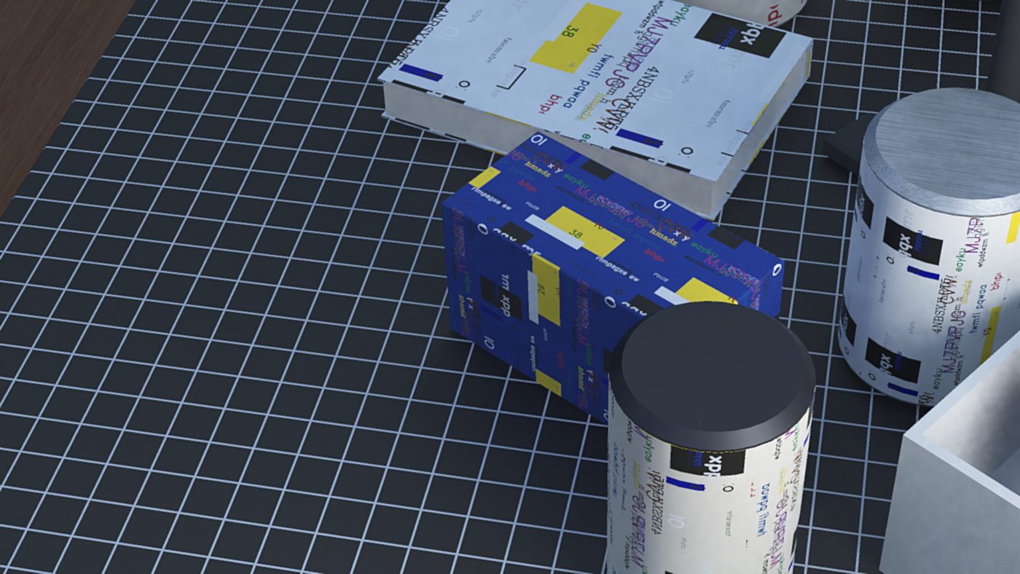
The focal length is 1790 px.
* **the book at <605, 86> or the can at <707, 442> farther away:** the book
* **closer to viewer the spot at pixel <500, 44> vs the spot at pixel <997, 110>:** the spot at pixel <997, 110>
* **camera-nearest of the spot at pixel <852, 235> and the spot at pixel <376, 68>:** the spot at pixel <852, 235>
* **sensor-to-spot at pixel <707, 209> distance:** 80 centimetres
